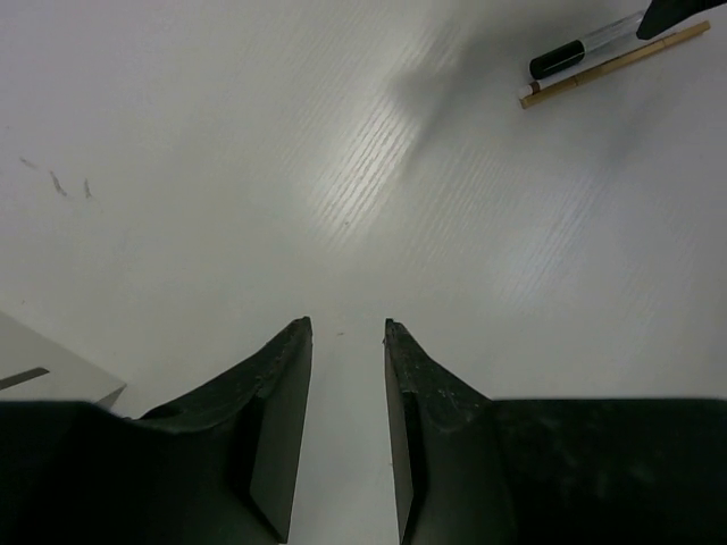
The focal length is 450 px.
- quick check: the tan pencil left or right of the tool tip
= right
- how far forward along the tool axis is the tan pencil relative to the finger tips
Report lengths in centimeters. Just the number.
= 25.0
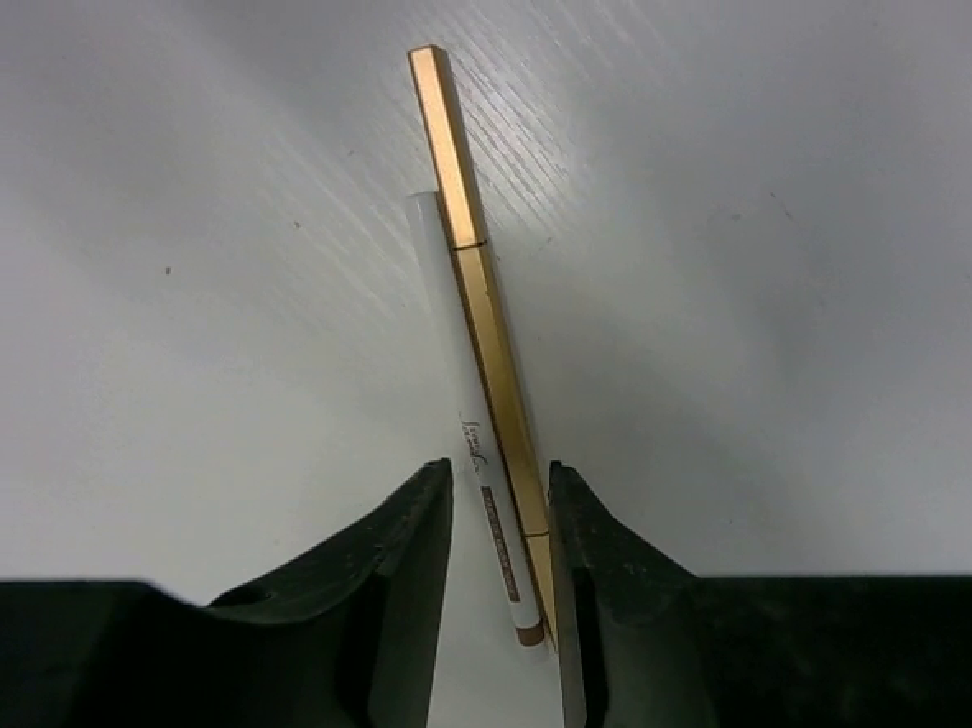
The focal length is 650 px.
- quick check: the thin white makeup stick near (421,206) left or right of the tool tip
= left
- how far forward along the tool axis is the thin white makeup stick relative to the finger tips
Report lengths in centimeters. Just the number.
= 4.2
